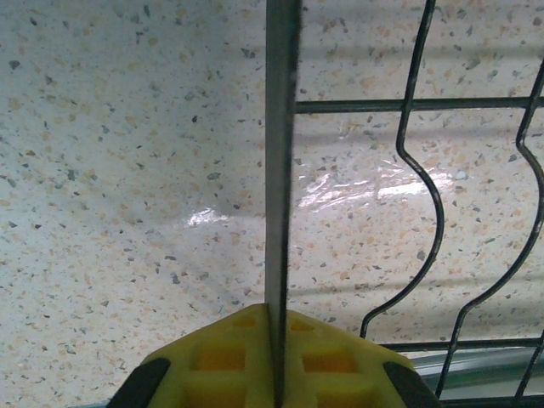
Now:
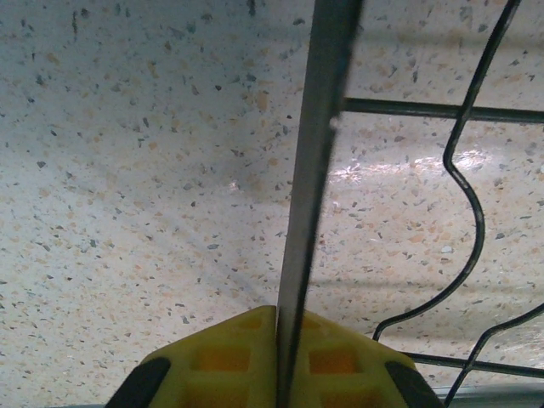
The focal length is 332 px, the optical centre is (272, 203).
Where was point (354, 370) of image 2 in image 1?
on the gripper
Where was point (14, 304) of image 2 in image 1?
out of view
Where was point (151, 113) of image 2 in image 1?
out of view
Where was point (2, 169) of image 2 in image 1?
out of view
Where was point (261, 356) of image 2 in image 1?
on the gripper
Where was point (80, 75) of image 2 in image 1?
out of view
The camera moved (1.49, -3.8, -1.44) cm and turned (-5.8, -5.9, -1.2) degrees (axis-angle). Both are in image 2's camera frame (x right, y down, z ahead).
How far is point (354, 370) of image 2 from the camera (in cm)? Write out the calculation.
Match in image 1: it moves with the camera, so can't triangulate
Estimated depth: about 6.5 cm
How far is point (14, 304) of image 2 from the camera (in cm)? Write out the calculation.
Match in image 1: out of view, so can't triangulate
Estimated depth: about 15.0 cm
